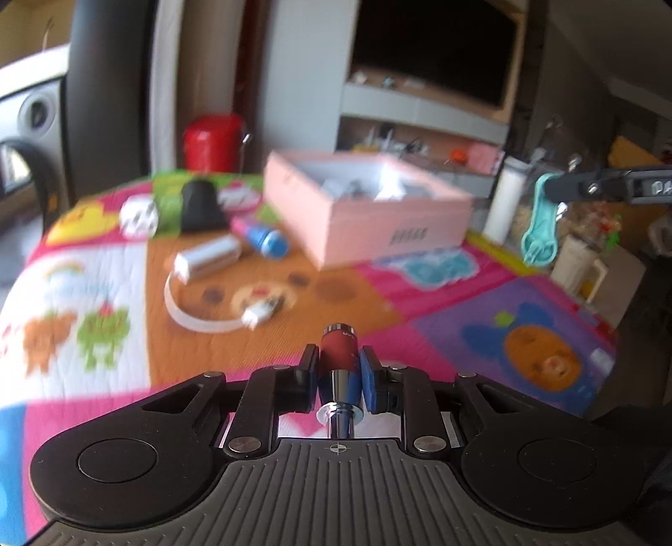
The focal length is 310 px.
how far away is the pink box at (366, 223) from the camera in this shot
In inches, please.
11.6 inches
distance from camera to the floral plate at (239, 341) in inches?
not in this picture
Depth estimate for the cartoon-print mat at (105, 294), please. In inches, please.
8.6 inches
